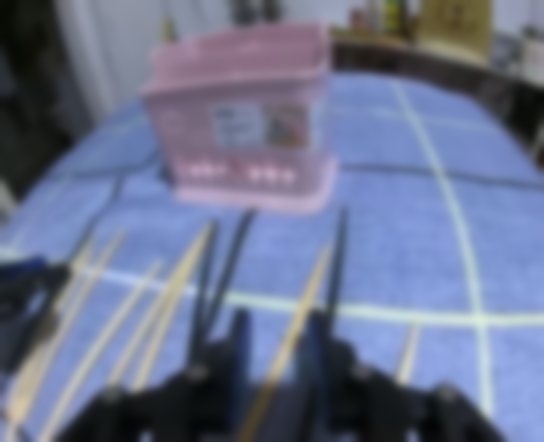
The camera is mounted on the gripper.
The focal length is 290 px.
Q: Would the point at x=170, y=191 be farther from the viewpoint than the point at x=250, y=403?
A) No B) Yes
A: B
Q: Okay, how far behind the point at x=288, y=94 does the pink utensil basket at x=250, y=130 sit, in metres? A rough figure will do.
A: 0.03m
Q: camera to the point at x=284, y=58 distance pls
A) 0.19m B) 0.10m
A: A
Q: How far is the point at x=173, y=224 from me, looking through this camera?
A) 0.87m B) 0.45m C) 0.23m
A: C
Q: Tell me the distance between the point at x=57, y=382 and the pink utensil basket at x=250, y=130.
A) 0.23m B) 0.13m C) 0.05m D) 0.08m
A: A
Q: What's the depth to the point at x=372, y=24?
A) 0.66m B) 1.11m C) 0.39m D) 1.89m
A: B
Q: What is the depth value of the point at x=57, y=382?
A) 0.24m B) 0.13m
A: B
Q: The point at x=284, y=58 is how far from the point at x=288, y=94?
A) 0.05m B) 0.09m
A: A
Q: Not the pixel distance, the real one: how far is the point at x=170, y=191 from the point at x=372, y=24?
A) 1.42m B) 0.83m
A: A
